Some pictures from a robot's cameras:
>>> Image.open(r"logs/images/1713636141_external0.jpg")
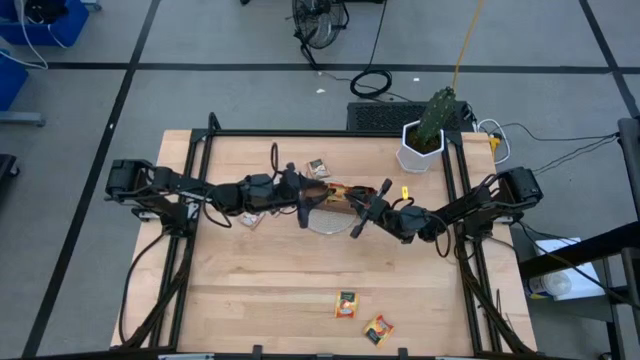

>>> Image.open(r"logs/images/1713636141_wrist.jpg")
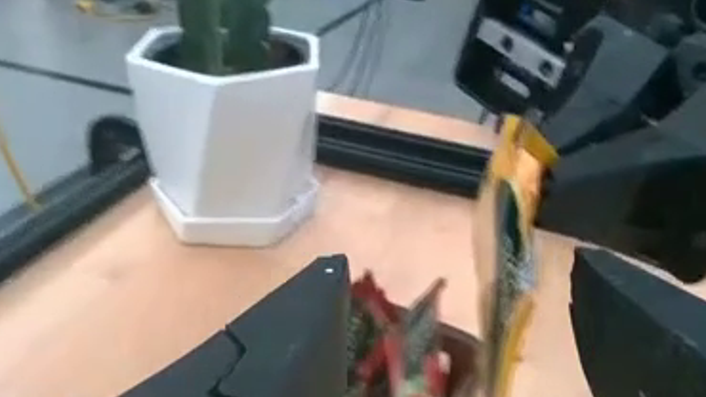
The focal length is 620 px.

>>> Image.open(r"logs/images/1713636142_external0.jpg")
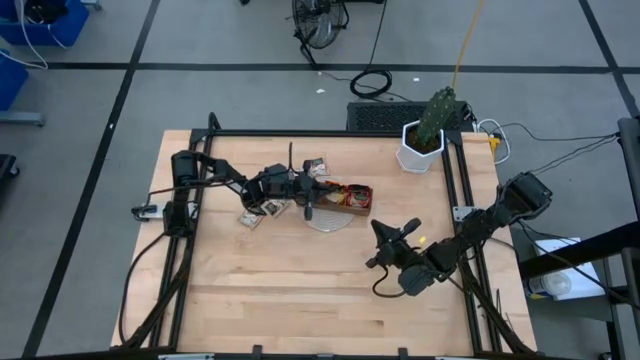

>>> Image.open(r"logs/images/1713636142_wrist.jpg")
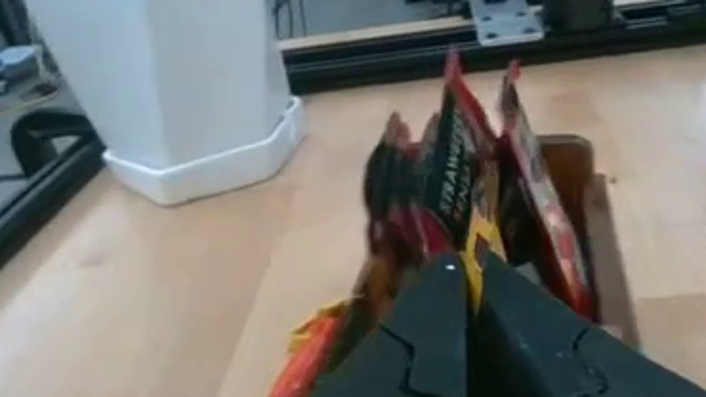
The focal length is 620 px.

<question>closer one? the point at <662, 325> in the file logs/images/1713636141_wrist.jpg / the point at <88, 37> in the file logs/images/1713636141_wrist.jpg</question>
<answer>the point at <662, 325> in the file logs/images/1713636141_wrist.jpg</answer>
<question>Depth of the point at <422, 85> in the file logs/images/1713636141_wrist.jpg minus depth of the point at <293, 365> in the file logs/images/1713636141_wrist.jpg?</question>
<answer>3012mm</answer>
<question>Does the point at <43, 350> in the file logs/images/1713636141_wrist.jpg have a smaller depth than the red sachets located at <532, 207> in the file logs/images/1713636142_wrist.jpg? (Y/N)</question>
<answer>N</answer>
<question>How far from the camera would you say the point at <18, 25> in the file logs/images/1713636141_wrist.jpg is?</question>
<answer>3583mm</answer>
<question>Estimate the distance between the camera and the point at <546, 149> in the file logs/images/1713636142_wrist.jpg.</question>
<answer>216mm</answer>
